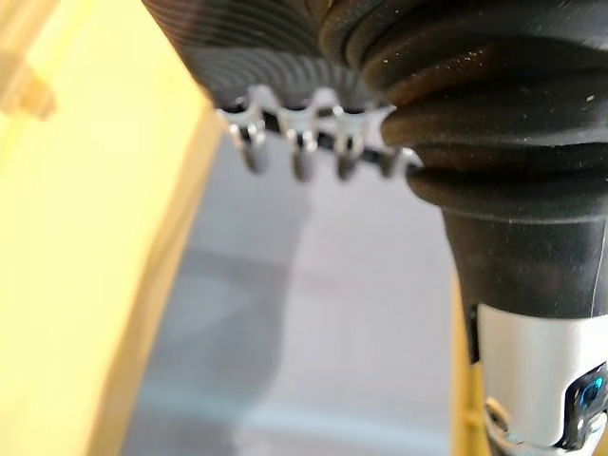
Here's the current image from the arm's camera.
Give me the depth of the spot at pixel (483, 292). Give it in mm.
Somewhere near 62 mm.

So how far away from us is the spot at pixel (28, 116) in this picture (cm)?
Close to 14.6 cm.

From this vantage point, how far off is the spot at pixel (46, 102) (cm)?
About 15.4 cm.

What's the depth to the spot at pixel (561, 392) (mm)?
57 mm or so.

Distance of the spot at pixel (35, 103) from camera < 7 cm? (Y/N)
N

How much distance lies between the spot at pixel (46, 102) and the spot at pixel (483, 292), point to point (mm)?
221 mm

